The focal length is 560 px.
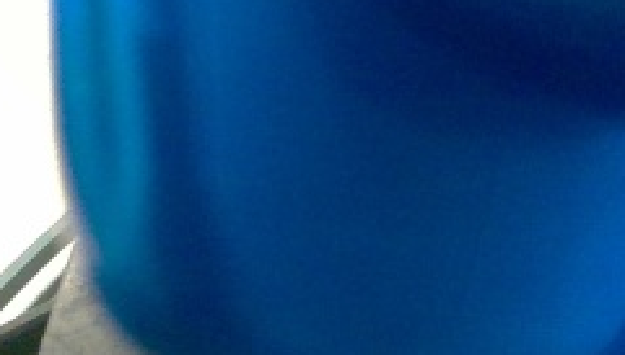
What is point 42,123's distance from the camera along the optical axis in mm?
189

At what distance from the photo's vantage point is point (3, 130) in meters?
0.188

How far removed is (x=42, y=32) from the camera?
19.8cm

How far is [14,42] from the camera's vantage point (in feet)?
0.644

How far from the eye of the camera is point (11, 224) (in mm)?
181
